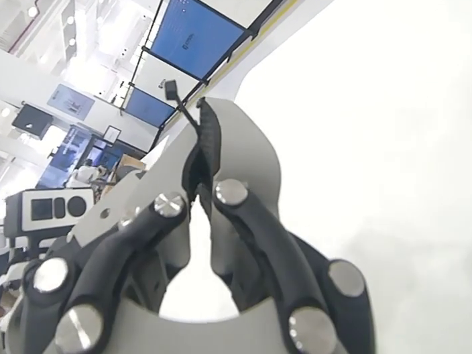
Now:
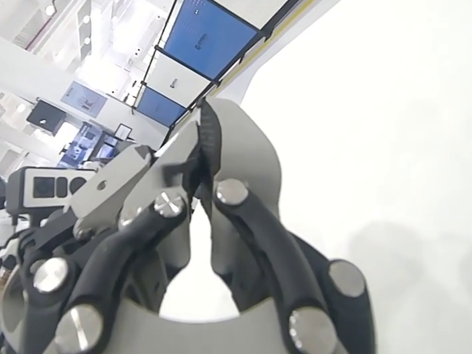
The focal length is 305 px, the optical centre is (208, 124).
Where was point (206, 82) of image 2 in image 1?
[194, 81]
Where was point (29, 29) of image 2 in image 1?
[11, 32]
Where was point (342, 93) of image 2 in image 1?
[333, 99]
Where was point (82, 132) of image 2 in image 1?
[70, 135]
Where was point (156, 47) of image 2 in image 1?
[143, 47]
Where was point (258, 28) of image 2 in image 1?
[245, 27]
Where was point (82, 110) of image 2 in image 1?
[70, 113]
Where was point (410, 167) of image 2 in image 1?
[402, 174]
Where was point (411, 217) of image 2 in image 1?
[405, 223]
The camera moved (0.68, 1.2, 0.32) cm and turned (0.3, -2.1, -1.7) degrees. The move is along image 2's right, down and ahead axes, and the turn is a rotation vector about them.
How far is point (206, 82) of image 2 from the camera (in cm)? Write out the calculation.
In image 1: (194, 81)
Lens distortion: small
Corrected for the turn = (194, 81) rotated by (-0.3, 2.1, 1.7) degrees = (206, 82)
Parallax in x = 206 - 206 = 0 px, too small to triangulate
Depth ≈ 412.2 cm
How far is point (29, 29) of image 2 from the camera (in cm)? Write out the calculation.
In image 1: (11, 32)
Lens distortion: too large to triangulate
Depth ≈ 555.5 cm
